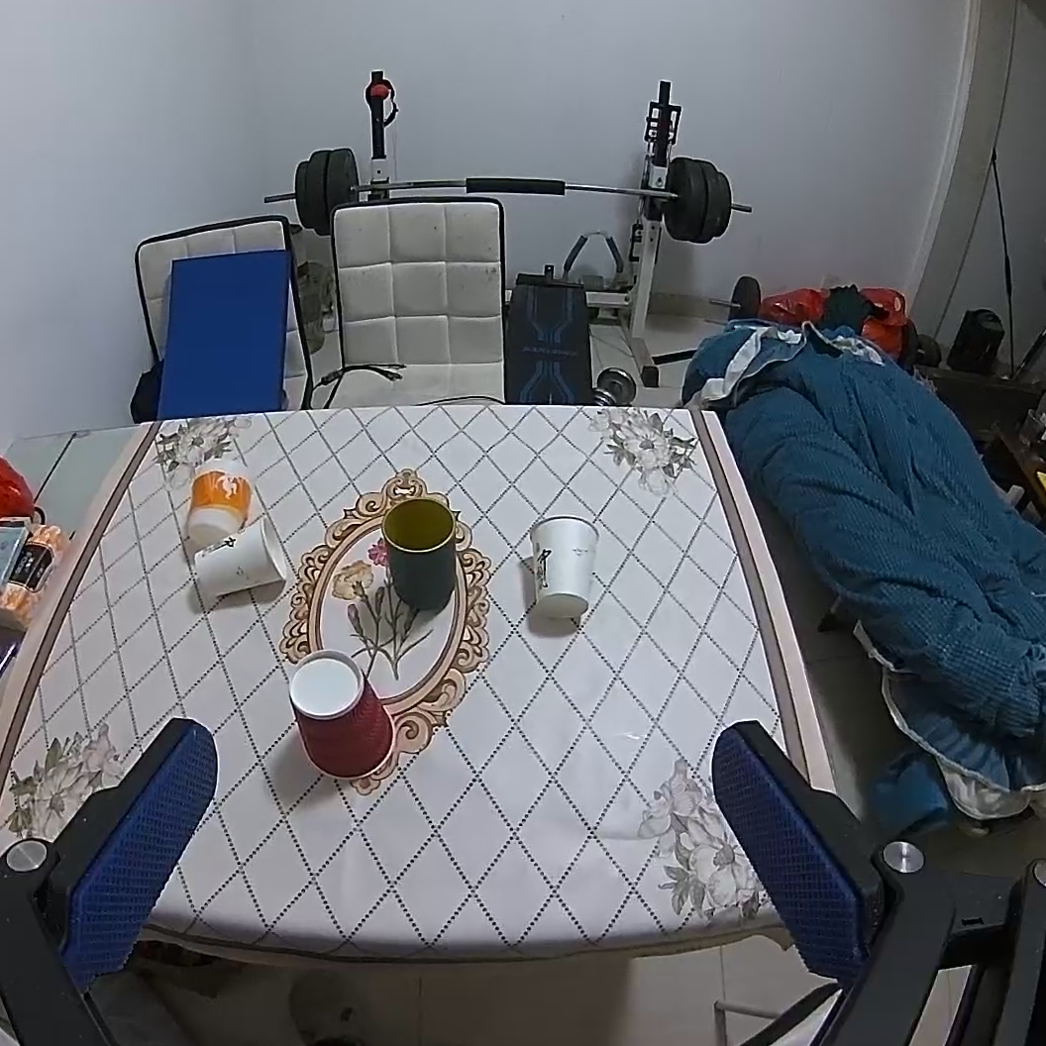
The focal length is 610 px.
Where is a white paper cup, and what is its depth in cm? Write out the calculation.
Pixel: (562, 568)
Endpoints: (558, 622), (565, 515)
Apparent size = sqrt((565 - 558)^2 + (622 - 515)^2) = 107 px
Actual size ≈ 10.8 cm
Depth = focal length * actual size / apparent size = 610 * 10.8 / 107 = 61.6 cm
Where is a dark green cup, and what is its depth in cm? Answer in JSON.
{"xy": [420, 555], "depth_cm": 54.4}
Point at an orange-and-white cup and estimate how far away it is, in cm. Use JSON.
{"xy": [217, 500], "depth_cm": 64.8}
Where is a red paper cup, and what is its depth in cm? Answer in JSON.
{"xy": [341, 716], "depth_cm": 44.1}
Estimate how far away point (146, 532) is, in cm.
70.2
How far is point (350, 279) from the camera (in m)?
1.30
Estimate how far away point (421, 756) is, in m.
0.52
